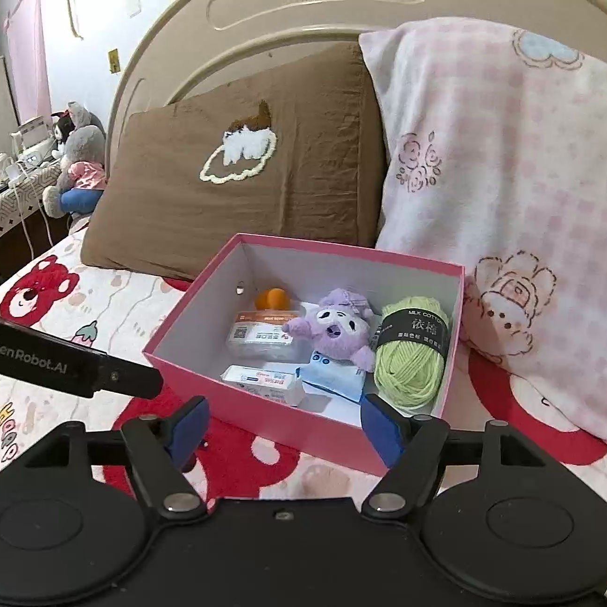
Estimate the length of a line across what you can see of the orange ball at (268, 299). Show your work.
Actual size ≈ 4.5 cm
Edges: (256, 299), (289, 299)
Size in pixels = 289 - 256 = 33 px
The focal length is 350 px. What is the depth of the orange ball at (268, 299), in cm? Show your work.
Distance from the camera = focal length · actual size / size in pixels = 350 · 4.5 / 33 = 47.7 cm
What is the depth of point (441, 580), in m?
0.036
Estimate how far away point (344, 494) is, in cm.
30.5
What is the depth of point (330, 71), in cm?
35.6
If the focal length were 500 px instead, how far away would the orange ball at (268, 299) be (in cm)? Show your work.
Distance from the camera = focal length · actual size / size in pixels = 500 · 4.5 / 33 = 68.2 cm
